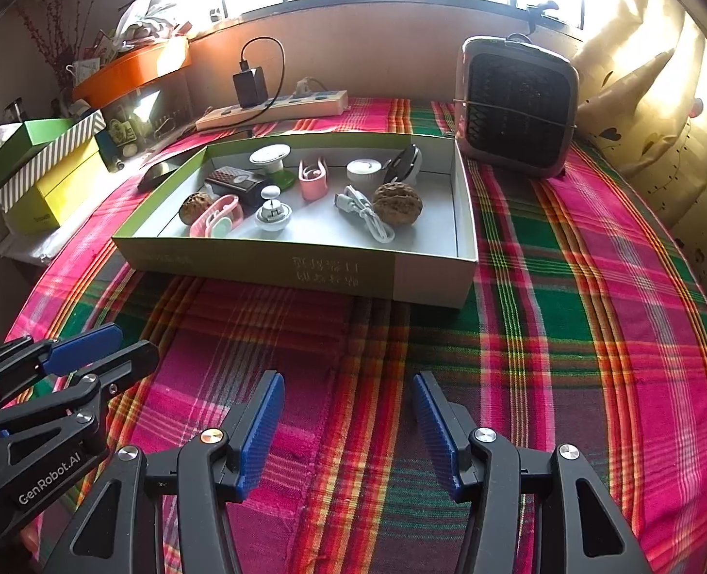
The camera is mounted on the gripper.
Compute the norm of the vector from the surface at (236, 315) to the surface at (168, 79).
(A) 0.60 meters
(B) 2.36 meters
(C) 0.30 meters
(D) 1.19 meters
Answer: A
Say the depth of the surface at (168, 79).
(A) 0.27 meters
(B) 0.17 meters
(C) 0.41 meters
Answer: C
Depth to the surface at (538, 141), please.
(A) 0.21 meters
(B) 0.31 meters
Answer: A
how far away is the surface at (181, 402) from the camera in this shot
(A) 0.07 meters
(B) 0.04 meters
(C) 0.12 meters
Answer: C
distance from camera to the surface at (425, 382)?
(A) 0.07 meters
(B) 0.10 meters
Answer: B
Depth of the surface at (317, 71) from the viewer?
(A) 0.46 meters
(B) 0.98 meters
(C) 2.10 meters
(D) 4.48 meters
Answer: A
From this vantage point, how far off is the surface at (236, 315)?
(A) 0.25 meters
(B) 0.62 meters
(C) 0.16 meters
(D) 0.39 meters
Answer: C
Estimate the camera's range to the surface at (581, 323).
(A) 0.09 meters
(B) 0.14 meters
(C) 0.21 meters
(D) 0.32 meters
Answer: B
